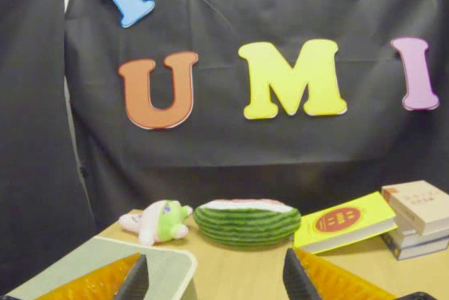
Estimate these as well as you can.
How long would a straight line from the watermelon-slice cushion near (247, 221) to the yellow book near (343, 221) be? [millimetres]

Best guess: 255 mm.

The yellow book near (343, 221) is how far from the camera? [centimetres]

Somewhere near 59.0 cm.

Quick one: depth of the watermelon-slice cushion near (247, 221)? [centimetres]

It's 62.3 cm away.

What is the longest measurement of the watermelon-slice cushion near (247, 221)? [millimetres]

I'd put the watermelon-slice cushion near (247, 221) at 280 mm.

